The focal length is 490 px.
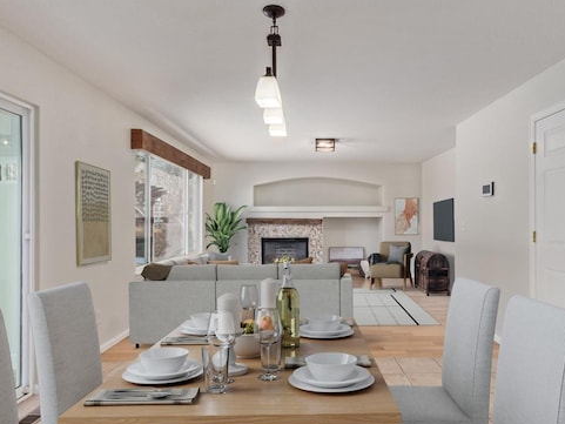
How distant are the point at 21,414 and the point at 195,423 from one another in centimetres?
257

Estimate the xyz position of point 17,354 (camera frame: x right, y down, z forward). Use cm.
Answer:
(-183, 98, 348)

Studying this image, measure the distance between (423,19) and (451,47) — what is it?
56 centimetres

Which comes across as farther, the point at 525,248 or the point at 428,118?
the point at 428,118

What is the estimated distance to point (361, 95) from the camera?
464 centimetres

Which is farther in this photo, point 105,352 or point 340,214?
point 340,214

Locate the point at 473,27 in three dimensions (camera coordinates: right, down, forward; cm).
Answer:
(119, -114, 299)

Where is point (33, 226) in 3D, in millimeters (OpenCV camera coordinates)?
(-1733, 100, 3529)

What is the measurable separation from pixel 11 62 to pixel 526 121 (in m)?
3.92

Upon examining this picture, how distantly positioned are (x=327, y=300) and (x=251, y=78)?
6.85 ft

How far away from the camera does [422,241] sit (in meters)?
9.57

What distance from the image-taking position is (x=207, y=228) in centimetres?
888

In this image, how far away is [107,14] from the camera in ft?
9.50

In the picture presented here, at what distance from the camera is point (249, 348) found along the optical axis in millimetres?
1669

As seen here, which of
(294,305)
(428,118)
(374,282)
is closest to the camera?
(294,305)

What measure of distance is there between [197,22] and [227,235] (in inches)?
247

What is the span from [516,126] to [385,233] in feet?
17.9

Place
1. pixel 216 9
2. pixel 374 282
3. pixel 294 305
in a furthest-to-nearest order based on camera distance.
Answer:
pixel 374 282 → pixel 216 9 → pixel 294 305

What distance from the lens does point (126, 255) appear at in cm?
521

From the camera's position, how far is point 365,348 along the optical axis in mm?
1767

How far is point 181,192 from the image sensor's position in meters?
7.70

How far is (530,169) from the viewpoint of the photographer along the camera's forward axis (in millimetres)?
3984

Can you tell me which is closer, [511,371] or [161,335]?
[511,371]
